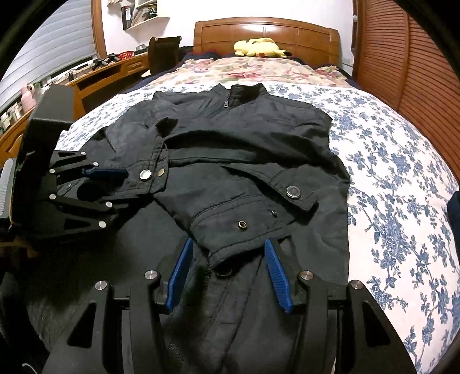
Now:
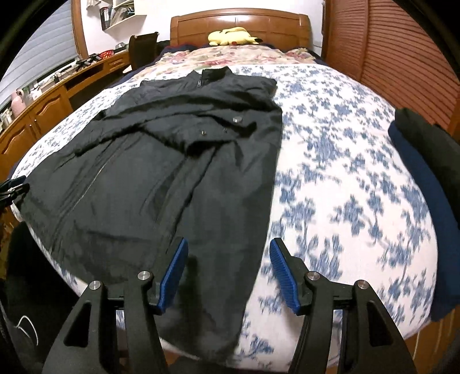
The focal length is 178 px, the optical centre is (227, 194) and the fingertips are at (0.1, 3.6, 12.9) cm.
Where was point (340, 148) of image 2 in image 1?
[406, 235]
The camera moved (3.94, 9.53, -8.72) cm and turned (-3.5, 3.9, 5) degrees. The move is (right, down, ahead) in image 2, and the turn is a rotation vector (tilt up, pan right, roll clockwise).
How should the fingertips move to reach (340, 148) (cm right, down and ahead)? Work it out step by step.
Match in image 1: (406, 235)
Lens distortion: too large to triangulate
Depth ≈ 22.6 cm
Right of the camera ≈ 17.1 cm
Down from the camera ≈ -7.0 cm
Offset = (right, down, depth) − fingertips = (17.1, -7.0, 22.6) − (0.1, 3.6, 12.9) = (17.0, -10.6, 9.7) cm
Is that point where the fingertips would close? no
